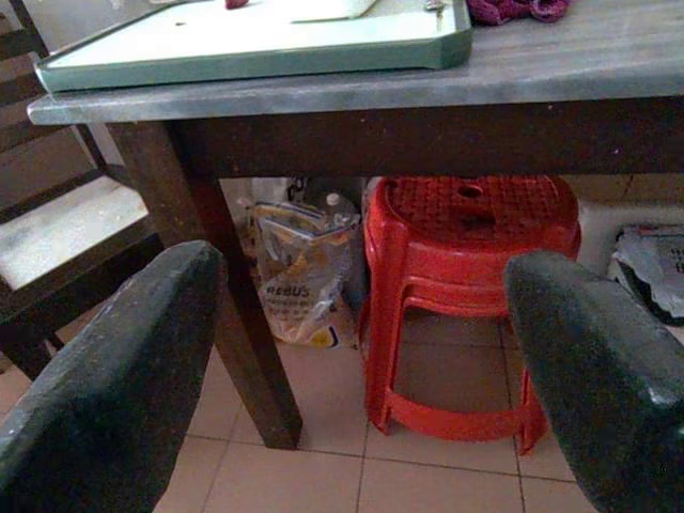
please estimate depth for pixel (x=597, y=375)
(Unit: centimeters) Leave out the unit.

7

How far does the camera sit from pixel (x=274, y=28)? (Unit: centimeters) Leave out the unit.

38

Is pixel (x=339, y=464) more in the foreground than pixel (x=313, y=129)? (Y/N)

N

Looking at this photo, would you say pixel (x=406, y=189) is nearer to the camera than pixel (x=281, y=32)? (Y/N)

N

Camera distance of pixel (x=464, y=278)? (Unit: centimeters) Leave out the unit.

55

dist pixel (x=339, y=464) to pixel (x=406, y=189)? (Unit: centimeters) Leave out the unit.

53

How far is pixel (x=464, y=278) located from pixel (x=281, y=32)? (Unit: centimeters) Leave out the unit.

35

